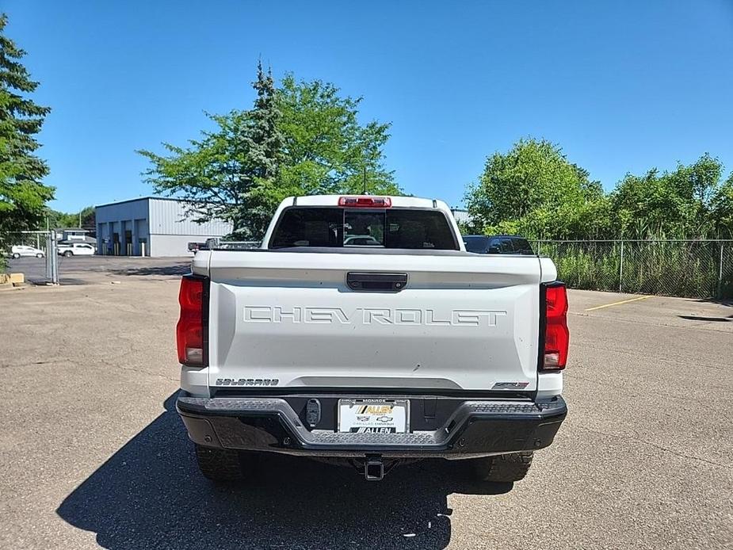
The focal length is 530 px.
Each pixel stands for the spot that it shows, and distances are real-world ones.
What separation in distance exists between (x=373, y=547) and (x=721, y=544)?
190 cm

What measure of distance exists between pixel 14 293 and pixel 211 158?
10.1 meters

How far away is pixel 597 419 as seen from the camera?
4984mm

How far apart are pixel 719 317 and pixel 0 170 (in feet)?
68.5

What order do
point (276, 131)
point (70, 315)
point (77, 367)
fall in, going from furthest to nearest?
point (276, 131)
point (70, 315)
point (77, 367)

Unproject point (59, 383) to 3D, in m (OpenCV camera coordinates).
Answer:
(-3.53, 1.25, 6.09)

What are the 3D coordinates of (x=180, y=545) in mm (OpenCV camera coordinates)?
(-991, 1441, 2818)

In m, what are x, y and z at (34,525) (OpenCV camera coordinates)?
(-1.89, 1.43, 3.02)

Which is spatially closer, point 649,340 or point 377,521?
point 377,521

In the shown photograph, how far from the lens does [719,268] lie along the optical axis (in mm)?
16781

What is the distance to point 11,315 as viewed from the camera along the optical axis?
12.0 m

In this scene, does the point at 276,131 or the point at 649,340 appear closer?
the point at 649,340

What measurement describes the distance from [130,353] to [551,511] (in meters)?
6.52

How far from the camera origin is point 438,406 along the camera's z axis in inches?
106

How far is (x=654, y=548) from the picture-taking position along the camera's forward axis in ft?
9.36

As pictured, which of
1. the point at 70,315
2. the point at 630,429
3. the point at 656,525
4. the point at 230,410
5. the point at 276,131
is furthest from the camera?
the point at 276,131

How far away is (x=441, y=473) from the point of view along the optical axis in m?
3.79

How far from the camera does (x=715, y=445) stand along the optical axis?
4.33m

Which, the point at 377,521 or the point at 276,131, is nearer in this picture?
the point at 377,521

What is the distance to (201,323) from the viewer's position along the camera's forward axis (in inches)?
105

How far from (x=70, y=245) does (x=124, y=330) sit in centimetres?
5782

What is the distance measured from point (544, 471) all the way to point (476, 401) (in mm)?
1543

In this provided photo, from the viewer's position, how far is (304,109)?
2534 centimetres
